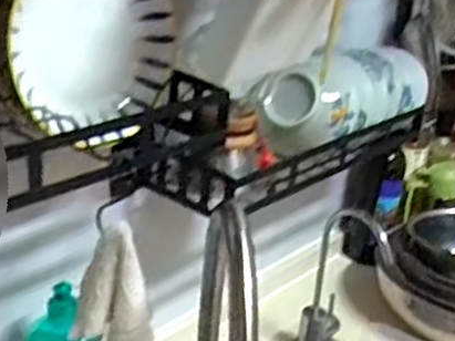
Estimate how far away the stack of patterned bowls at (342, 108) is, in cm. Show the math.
Opposite edges: (258, 128), (423, 66)
Actual span ≈ 23.6 cm
Span in the image = sqrt((423 - 258)^2 + (128 - 66)^2) = 176 px
Focal length ≈ 740 px
Distance = focal length * actual span / span in the image = 740 * 23.6 / 176 = 99.2 cm
